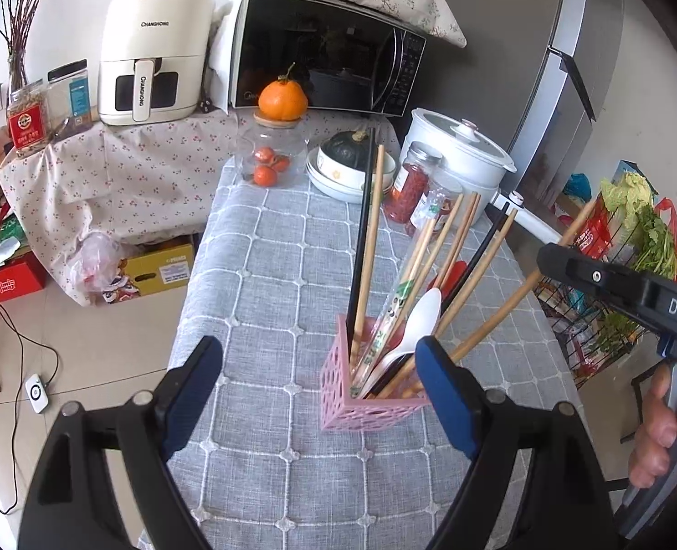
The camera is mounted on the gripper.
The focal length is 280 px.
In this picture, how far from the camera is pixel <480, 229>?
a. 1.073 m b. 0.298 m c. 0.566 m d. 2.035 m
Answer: c
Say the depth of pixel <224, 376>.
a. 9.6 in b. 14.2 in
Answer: a
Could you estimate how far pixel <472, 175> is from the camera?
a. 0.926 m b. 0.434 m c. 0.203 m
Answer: b
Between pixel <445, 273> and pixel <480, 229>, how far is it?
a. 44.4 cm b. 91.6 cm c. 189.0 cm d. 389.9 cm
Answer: a
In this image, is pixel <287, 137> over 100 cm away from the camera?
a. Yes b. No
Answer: b
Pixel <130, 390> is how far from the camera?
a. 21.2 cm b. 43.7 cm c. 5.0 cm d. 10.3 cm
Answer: b
